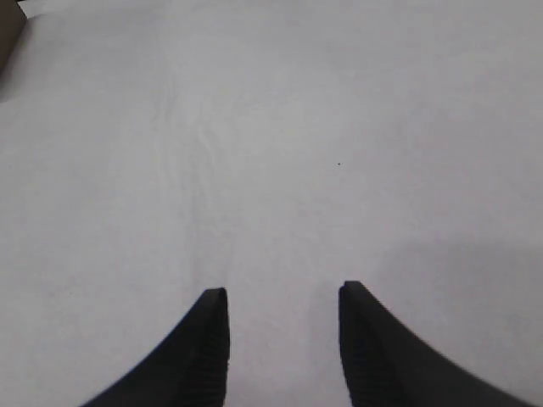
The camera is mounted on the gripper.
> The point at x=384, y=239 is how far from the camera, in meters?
0.221 m
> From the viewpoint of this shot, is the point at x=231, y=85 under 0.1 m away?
No
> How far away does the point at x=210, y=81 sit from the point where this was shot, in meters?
0.332 m
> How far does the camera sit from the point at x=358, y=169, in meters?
0.253 m
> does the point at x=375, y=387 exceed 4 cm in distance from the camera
Yes
